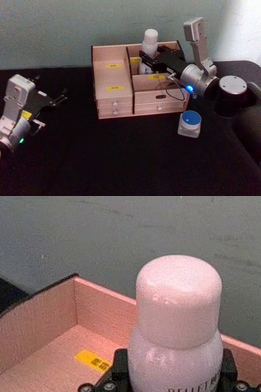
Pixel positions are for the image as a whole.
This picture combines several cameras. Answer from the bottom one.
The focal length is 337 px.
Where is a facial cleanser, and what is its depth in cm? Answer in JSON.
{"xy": [176, 307], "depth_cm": 11.8}
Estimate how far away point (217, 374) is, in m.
0.140
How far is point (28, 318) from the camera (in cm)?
28.8
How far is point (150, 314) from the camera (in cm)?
12.4
